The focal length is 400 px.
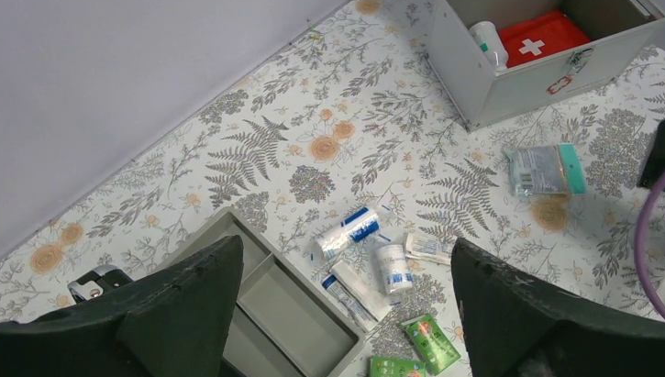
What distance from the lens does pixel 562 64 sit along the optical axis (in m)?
0.483

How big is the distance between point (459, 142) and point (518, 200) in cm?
11.4

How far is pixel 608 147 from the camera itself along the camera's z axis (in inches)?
21.17

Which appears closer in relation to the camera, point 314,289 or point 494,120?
point 314,289

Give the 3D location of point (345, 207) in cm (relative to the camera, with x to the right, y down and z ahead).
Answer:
(1.8, 2.6, 52.2)

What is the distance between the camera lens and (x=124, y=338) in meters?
0.074

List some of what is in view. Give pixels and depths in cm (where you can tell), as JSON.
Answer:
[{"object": "kit box", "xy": [509, 92], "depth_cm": 49.8}, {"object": "teal-edged packet", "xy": [544, 168], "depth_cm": 51.3}, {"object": "tray", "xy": [289, 311], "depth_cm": 46.6}, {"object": "white bottle", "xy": [489, 41]}]

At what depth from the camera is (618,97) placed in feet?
1.880

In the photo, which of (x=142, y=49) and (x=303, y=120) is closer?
(x=142, y=49)

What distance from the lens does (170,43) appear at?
51.2 cm

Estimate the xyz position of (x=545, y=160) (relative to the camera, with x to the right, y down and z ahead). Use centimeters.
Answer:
(28.7, -3.7, 51.8)

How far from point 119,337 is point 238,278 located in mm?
76

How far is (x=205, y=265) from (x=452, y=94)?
0.532m

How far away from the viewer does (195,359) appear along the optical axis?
0.107 metres

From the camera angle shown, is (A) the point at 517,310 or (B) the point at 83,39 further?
(B) the point at 83,39

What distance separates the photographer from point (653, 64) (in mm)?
595

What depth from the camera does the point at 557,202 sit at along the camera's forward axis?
0.507 meters

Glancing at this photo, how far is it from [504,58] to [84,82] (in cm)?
54.2
